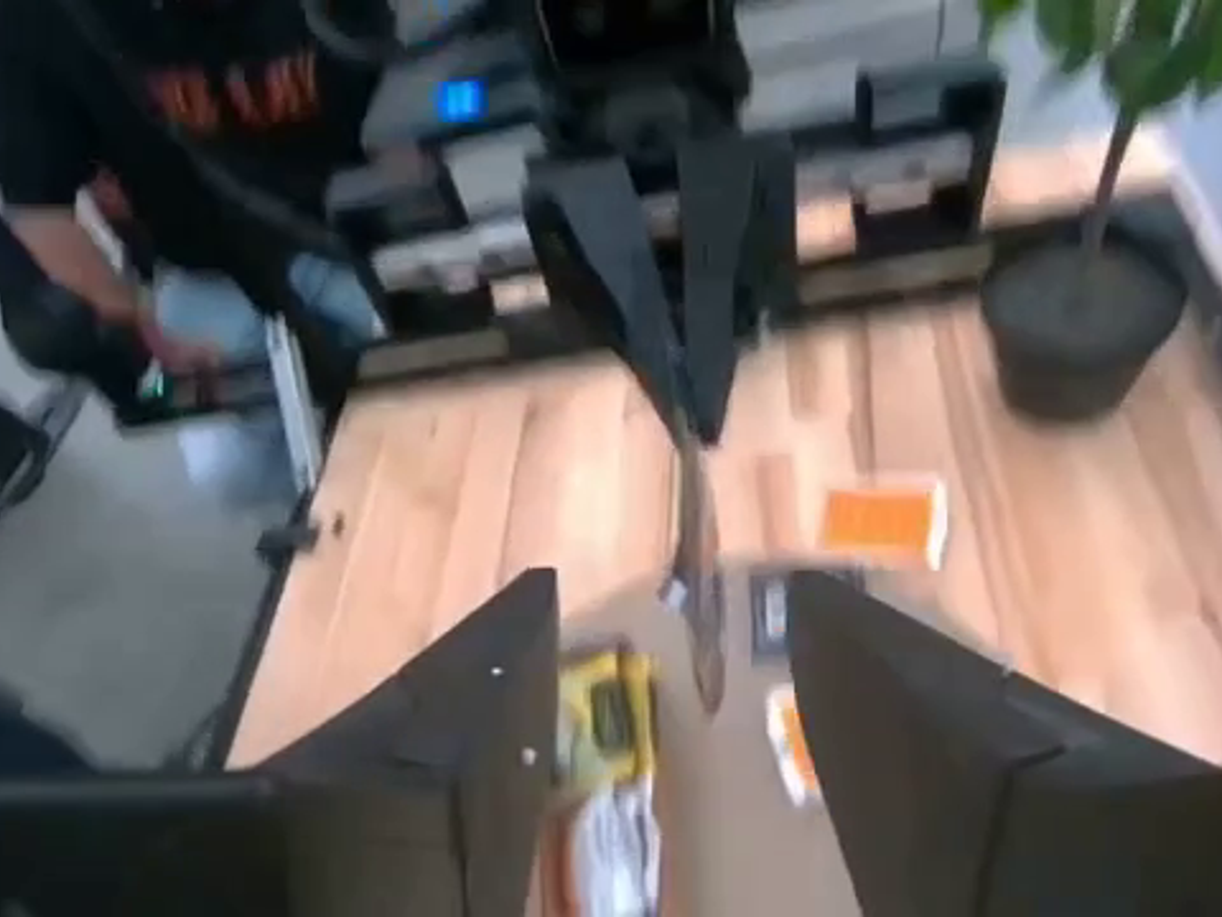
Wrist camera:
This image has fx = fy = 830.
Q1. Looking at the picture, what's the actual width of the orange packet at [884, 523]? Roughly is fine.
A1. Approximately 80 millimetres

Q2. From this vantage point, how far off is the orange packet at [884, 523]? Roughly is fine.
A2. Approximately 561 millimetres

